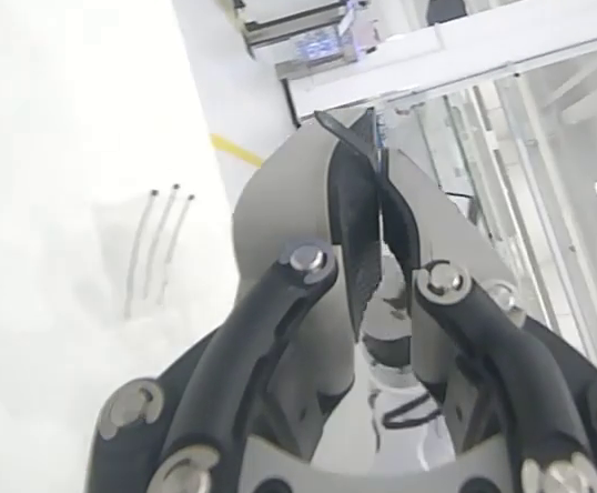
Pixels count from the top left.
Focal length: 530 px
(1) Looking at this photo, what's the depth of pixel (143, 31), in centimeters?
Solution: Approx. 60.9 centimeters.
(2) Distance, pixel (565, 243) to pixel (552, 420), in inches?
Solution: Approx. 218.7 inches.
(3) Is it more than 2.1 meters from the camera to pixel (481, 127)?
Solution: Yes.
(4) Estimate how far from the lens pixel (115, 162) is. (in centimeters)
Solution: Approx. 48.5 centimeters.
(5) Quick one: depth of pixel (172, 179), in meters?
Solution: Approx. 0.596 meters.
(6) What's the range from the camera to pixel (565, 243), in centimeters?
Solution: Approx. 493.1 centimeters.
